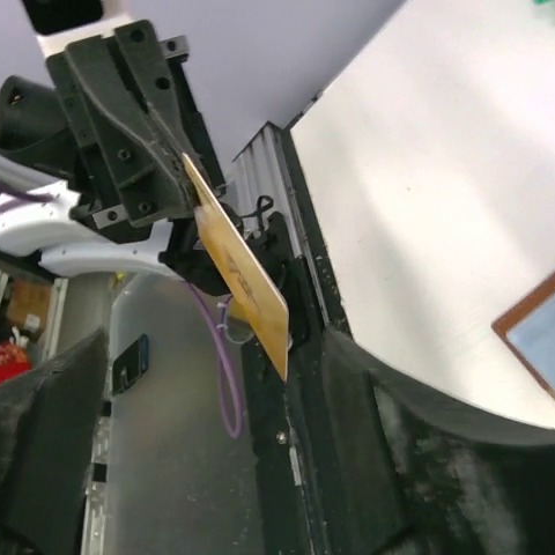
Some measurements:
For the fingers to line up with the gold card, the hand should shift 1.1 cm right.
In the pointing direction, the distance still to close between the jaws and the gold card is 2.4 cm.
